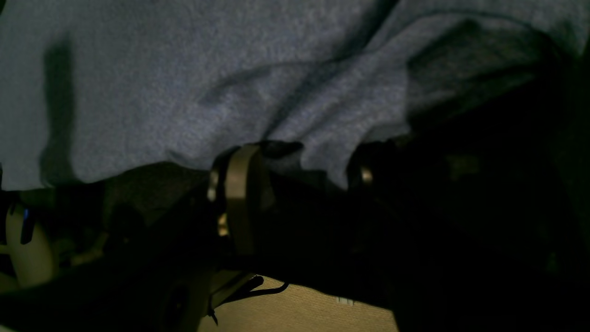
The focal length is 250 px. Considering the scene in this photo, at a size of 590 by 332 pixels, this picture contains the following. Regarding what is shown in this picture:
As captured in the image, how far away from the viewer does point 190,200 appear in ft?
0.24

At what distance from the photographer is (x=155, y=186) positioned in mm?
188
